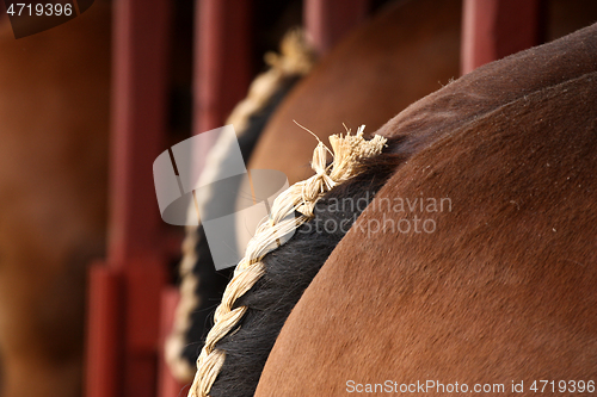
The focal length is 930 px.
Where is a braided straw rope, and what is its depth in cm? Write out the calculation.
Pixel: (217, 157)
Endpoints: (167, 363), (294, 29)
Span in pixels = √((294 − 167)² + (363 − 29)²) = 357 px
Physical span ≈ 43.0 cm
Depth = focal length × physical span / span in pixels = 930 × 43.0 / 357 = 112.0 cm
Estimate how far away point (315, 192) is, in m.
0.562
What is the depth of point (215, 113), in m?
1.231
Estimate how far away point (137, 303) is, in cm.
133.8
